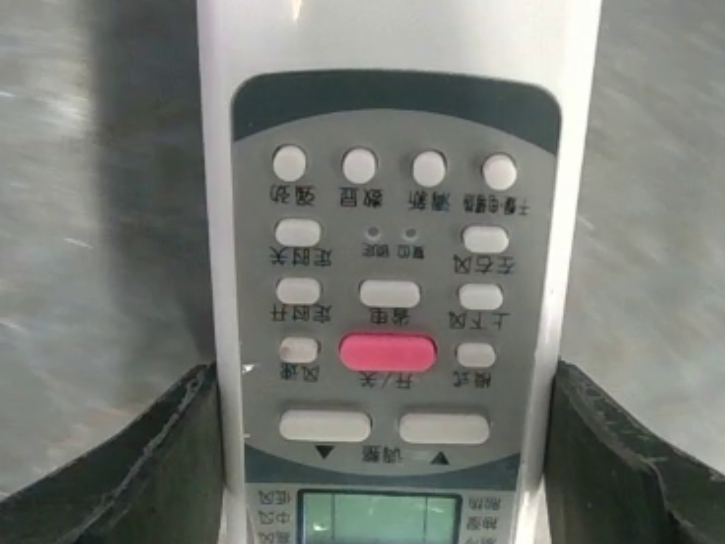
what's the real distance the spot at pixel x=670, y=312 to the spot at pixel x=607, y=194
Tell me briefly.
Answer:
Around 0.030 m.
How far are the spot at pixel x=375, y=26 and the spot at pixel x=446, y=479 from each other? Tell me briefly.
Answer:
Around 0.072 m, point to point.
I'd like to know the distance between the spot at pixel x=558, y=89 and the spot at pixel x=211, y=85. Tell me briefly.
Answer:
Somewhere around 0.047 m.
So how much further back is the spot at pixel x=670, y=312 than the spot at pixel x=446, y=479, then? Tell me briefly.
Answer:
I'd say 0.026 m.
